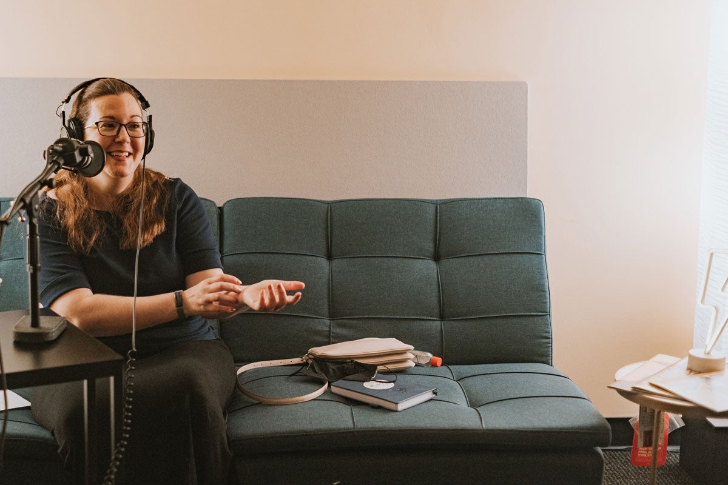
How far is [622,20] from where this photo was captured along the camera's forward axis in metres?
2.43

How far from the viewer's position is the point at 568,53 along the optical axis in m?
2.44

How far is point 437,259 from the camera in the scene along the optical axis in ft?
7.18

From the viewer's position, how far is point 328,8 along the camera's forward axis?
7.83 feet

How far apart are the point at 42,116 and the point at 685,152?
7.93 feet

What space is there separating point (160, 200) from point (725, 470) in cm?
190

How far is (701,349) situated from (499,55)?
1.27 m

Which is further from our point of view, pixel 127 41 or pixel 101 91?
pixel 127 41

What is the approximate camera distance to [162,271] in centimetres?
178

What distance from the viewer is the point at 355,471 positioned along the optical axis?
158 cm

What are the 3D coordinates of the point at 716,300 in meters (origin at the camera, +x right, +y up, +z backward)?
(1.29, -0.21, -2.33)

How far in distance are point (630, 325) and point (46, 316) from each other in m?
2.11

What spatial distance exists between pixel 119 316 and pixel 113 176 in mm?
421

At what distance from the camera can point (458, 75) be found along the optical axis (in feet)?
7.97

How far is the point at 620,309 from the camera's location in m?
2.51

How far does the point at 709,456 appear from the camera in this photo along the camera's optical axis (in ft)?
6.72

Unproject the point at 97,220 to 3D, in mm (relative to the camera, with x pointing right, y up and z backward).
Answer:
(-729, 61, -1746)

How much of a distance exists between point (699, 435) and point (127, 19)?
2464 millimetres

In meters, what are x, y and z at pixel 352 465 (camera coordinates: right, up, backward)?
(-0.03, -0.55, -1.58)

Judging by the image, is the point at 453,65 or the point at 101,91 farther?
the point at 453,65
